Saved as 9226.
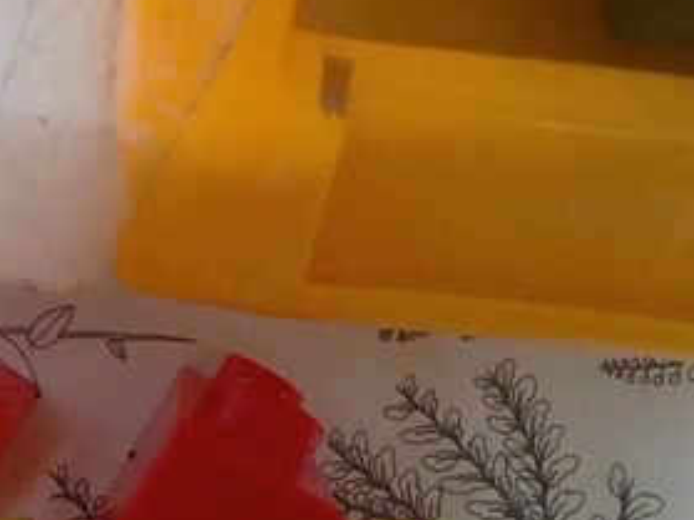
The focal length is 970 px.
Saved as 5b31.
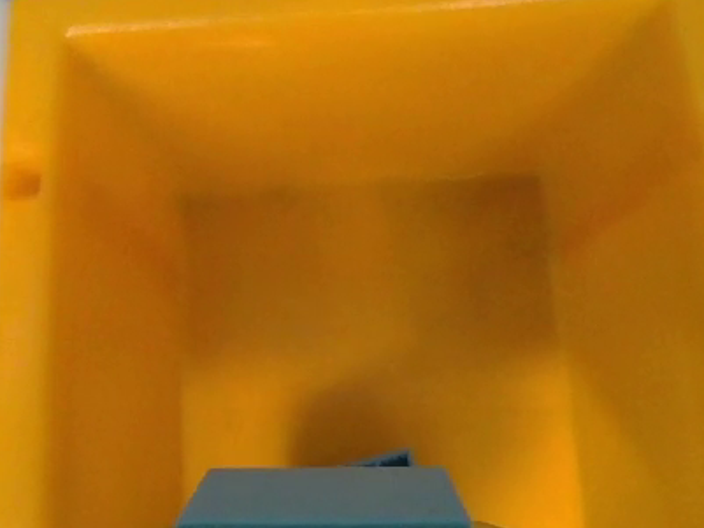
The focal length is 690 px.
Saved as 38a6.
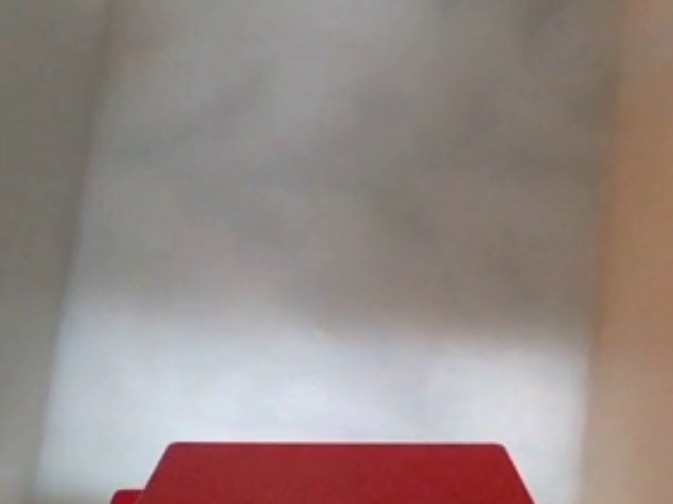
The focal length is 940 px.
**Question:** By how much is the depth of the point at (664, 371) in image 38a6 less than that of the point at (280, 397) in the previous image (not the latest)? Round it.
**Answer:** 3 cm

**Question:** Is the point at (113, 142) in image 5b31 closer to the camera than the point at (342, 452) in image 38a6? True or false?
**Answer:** false

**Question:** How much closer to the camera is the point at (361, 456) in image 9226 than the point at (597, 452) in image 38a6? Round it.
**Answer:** 6 cm

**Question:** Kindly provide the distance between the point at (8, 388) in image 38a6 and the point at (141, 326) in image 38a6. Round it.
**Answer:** 3 cm

